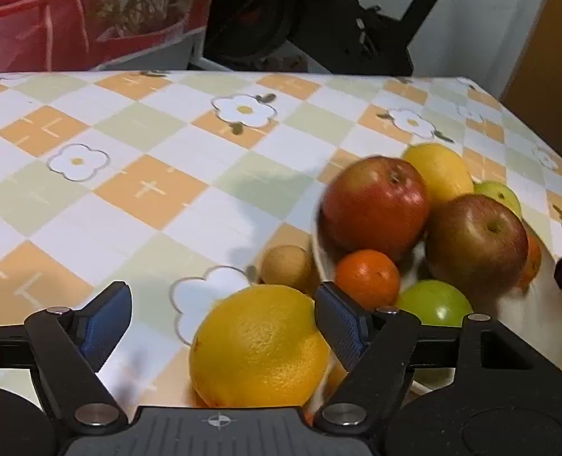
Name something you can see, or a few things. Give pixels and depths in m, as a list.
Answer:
- big yellow orange [260,346]: 0.146 m
- small tangerine [368,276]: 0.210 m
- little brown fruit [288,267]: 0.217 m
- white bowl [549,318]: 0.240 m
- green apple [434,304]: 0.191 m
- yellow citrus [440,172]: 0.257 m

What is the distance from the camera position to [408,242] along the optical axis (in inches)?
9.01

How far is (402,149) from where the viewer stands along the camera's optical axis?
37.0 cm

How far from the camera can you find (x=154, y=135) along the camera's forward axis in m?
0.300

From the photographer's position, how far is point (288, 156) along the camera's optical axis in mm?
320

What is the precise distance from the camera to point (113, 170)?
26.4 centimetres

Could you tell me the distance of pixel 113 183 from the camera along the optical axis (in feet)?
0.836

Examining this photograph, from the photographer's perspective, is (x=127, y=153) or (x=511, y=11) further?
(x=511, y=11)

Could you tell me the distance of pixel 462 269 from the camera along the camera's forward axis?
21.0cm

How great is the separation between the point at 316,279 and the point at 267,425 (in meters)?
0.159

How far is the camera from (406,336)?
9.4 centimetres

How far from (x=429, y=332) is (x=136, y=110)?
29.5cm

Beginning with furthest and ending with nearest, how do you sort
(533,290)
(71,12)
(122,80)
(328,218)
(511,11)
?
(511,11) > (71,12) > (122,80) > (533,290) > (328,218)

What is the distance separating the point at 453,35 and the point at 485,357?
1.412 m

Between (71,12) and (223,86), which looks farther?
(71,12)

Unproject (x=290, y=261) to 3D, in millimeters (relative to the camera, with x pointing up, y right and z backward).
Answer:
(-17, 5, -218)

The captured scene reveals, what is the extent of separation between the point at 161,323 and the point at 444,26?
1375 millimetres

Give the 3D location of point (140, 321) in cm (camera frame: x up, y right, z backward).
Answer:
(-4.7, -6.8, -19.6)
